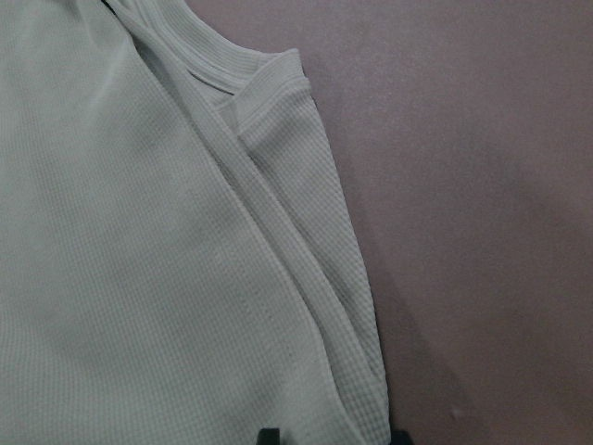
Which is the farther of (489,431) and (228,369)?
(228,369)

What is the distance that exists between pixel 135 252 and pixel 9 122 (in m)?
0.131

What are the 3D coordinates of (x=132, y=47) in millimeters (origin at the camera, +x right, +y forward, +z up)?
(-86, 223, 90)

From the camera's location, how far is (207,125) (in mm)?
206

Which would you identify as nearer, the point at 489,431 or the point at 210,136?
the point at 489,431

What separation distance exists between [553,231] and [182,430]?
15.8 centimetres

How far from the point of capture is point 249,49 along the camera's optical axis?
0.727 feet

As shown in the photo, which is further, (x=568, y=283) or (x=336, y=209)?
(x=336, y=209)

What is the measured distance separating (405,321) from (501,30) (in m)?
0.131

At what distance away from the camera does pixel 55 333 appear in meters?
0.198

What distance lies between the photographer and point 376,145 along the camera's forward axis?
0.609ft

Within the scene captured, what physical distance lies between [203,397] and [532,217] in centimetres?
14.3

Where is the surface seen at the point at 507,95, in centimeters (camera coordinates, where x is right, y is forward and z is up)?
(8.6, 17.5, 5.1)

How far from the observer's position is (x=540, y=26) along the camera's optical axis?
0.590 ft

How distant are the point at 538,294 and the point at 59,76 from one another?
0.269 meters

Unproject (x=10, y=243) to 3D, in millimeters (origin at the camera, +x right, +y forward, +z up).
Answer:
(-151, 224, -12)

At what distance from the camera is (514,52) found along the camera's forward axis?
180 millimetres

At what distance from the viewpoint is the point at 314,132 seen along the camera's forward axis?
0.627ft

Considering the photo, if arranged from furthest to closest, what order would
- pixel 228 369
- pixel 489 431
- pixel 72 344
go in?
pixel 72 344, pixel 228 369, pixel 489 431

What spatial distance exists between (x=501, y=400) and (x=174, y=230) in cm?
14.6

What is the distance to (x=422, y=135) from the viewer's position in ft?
0.594

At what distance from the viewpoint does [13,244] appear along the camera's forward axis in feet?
0.733

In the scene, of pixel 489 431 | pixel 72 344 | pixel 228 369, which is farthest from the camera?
pixel 72 344
